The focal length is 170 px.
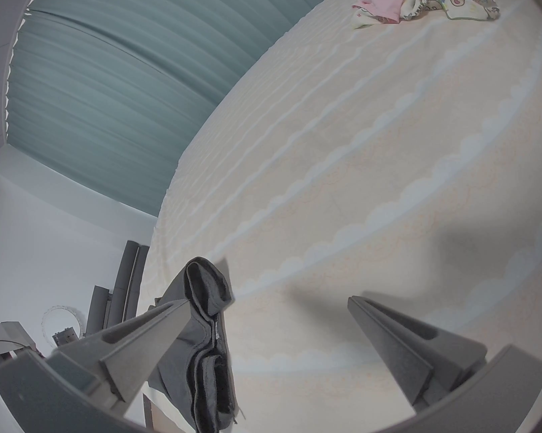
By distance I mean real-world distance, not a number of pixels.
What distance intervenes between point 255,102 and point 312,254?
43.0 centimetres

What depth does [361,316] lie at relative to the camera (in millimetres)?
75

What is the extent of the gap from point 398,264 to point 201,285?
201 millimetres

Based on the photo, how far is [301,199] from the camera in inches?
6.68

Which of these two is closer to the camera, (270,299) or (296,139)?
(270,299)

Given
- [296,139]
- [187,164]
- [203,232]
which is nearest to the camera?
[296,139]

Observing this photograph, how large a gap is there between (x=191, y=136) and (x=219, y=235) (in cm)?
158.8

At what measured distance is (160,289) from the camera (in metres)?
0.38

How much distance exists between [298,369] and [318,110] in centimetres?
27.3

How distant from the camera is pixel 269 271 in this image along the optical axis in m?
0.16

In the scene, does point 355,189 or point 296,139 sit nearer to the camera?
point 355,189

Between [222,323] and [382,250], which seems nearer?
[382,250]

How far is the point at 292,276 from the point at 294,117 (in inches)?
8.72

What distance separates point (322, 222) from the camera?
142mm

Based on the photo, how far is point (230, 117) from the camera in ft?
1.80

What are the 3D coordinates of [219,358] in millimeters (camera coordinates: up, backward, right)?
(-150, -148, -54)

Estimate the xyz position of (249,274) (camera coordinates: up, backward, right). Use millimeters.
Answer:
(-62, -180, -22)

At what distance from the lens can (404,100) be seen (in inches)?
4.64

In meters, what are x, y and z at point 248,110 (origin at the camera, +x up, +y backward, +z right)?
(0.281, -0.416, -0.057)

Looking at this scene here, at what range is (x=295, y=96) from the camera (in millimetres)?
262

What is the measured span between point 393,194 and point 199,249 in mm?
294

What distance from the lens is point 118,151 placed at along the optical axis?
1.35 m

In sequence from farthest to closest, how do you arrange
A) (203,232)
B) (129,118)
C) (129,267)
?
(129,267) > (129,118) > (203,232)
